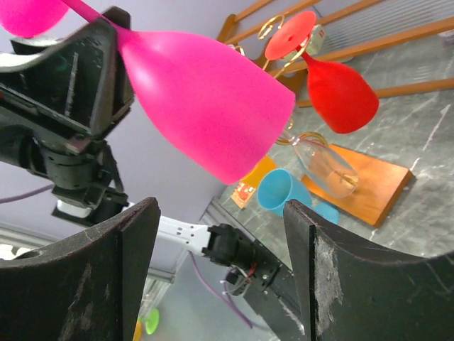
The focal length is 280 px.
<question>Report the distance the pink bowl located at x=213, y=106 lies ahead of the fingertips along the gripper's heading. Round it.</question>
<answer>0.05 m</answer>
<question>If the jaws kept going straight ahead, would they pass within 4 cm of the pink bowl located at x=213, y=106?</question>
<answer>Yes</answer>
